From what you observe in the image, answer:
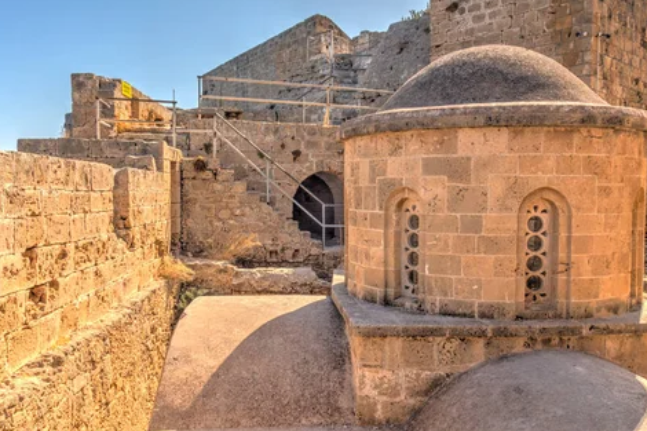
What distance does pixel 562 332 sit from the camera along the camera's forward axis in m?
5.53

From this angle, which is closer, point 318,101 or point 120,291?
point 120,291

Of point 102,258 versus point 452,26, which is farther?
point 452,26

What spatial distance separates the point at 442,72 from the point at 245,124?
7.37 meters

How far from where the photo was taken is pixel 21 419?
173 inches

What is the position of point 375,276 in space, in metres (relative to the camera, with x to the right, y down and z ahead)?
(0.55, 0.65, 6.41)

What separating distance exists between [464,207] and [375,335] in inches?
57.7

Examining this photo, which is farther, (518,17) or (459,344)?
(518,17)

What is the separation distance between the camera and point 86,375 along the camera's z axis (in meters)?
5.75

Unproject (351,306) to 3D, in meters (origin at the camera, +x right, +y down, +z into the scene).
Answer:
(0.30, 0.95, 6.29)

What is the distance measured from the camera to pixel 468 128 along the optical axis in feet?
18.5

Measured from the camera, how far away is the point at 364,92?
55.9 feet

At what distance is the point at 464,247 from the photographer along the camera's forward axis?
5682 mm

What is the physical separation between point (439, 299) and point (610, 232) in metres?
1.78

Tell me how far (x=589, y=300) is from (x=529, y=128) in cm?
178

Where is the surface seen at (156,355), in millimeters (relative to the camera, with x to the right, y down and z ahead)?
(-2426, 2037, 8722)

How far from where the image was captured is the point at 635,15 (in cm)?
1320

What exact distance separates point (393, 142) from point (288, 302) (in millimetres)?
2849

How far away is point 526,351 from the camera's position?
218 inches

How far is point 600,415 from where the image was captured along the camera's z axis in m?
4.19

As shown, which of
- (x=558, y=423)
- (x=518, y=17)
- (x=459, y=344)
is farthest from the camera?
(x=518, y=17)

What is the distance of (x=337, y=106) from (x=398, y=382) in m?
9.33

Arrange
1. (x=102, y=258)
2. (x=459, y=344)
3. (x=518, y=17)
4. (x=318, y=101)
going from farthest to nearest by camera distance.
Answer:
(x=318, y=101), (x=518, y=17), (x=102, y=258), (x=459, y=344)
